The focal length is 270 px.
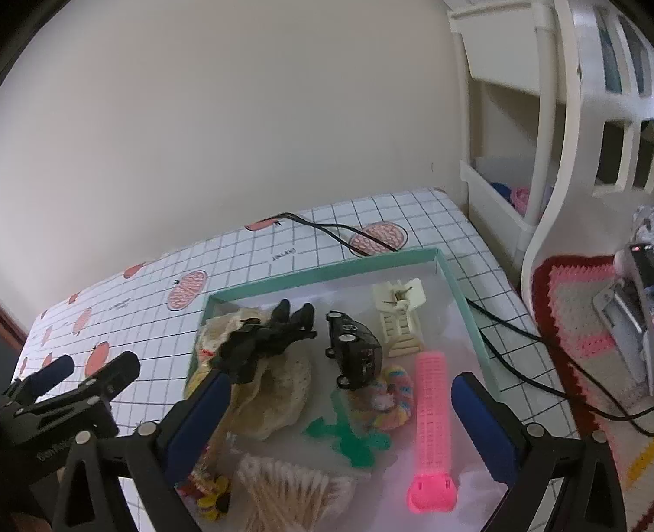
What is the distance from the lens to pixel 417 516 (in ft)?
0.335

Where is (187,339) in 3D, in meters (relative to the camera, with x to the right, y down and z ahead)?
(-0.158, 0.078, 0.262)

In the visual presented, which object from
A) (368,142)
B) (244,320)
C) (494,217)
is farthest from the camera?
(368,142)

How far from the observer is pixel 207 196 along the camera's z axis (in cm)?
44.6

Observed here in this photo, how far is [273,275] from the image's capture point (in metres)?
0.304

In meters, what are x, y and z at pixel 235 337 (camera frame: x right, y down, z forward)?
(-0.061, 0.047, 0.165)

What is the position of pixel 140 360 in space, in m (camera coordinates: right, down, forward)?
(-0.234, 0.108, 0.255)

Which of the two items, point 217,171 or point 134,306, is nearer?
point 134,306

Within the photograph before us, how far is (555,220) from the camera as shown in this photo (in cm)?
14.8

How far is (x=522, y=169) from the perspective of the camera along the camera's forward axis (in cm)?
39.7

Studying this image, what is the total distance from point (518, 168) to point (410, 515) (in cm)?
56.1

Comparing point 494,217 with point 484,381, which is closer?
point 484,381

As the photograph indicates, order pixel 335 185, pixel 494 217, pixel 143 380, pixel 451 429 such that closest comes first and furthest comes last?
pixel 451 429 → pixel 143 380 → pixel 494 217 → pixel 335 185

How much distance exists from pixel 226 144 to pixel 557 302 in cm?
49.4

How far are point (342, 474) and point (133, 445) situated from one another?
140mm

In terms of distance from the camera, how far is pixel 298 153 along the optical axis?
40.9cm

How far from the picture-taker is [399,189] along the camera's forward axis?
45.6 cm

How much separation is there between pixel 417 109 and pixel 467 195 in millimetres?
183

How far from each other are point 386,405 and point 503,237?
12.31 inches

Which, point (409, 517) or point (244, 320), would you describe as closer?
point (409, 517)

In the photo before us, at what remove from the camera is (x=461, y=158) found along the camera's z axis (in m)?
0.407

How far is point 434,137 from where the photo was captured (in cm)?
38.7

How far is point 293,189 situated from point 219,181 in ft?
0.440
